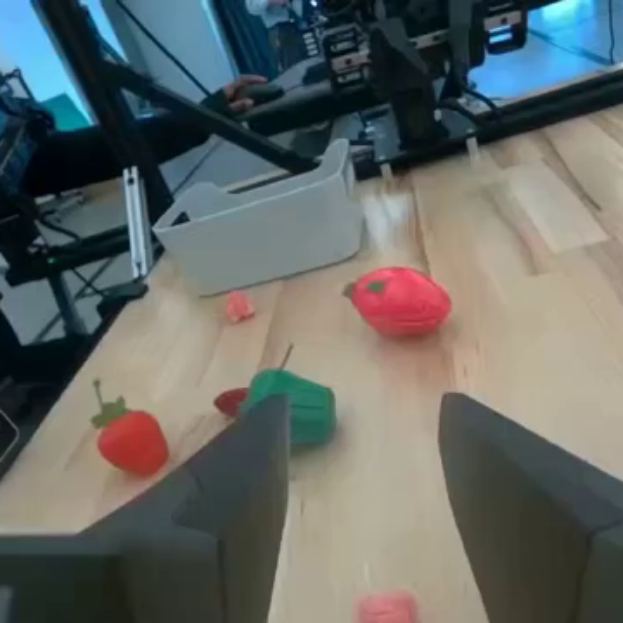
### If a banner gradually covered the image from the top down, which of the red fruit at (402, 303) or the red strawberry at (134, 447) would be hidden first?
The red fruit.

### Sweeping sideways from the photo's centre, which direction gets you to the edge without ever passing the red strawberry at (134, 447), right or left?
Right.

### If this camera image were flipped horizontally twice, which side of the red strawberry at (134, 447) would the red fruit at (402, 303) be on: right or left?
Right.

